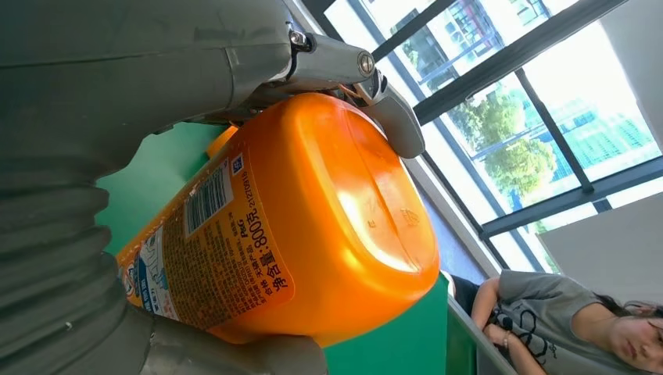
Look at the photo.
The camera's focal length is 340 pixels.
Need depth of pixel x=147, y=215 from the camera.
347 mm.

